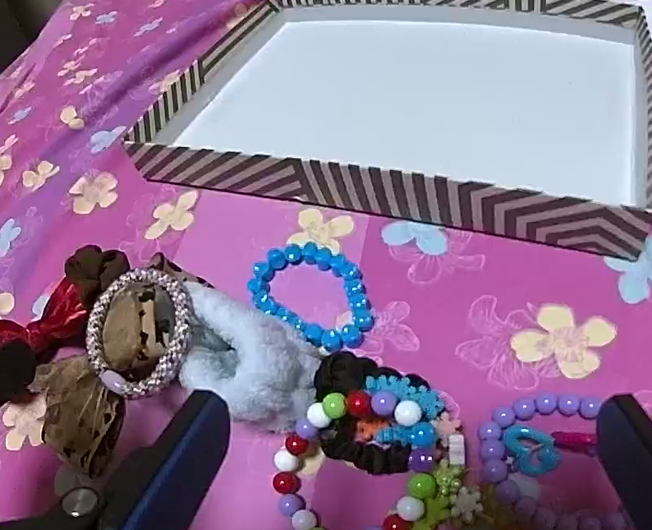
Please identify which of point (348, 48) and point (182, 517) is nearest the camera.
For point (348, 48) versus point (182, 517), closer to the camera is point (182, 517).
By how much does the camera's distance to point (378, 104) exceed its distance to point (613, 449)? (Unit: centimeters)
The range offset of point (378, 104) beyond point (613, 449) is 24.0cm.
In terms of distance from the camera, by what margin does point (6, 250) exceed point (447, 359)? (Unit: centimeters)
From the viewpoint, point (6, 250) is farther than point (447, 359) by approximately 14.7cm.
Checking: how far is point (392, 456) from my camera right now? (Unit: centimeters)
Point (392, 456) lies at roughly 18.3cm from the camera.
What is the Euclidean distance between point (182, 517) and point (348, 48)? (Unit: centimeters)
Measured in 3D, the distance from point (182, 517) to point (348, 48) is 38.1cm.
